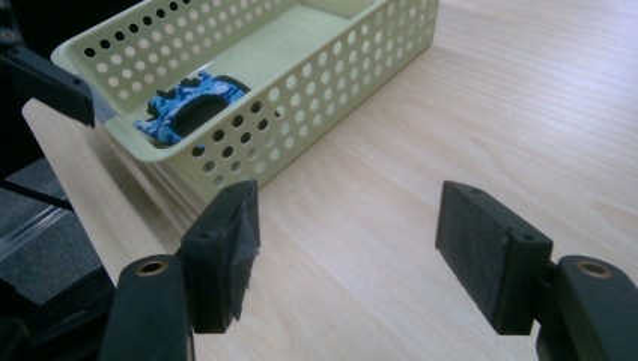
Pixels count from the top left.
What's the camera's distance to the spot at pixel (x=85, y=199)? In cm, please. Around 28.5 centimetres.
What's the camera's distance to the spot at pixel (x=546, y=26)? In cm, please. Around 31.5 centimetres.
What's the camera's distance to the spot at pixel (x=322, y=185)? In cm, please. Around 24.9 centimetres.
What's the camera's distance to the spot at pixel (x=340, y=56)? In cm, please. Around 23.5 centimetres.
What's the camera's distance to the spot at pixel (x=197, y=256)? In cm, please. Around 6.8 centimetres.
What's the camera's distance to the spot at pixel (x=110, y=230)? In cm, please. Around 25.9 centimetres.
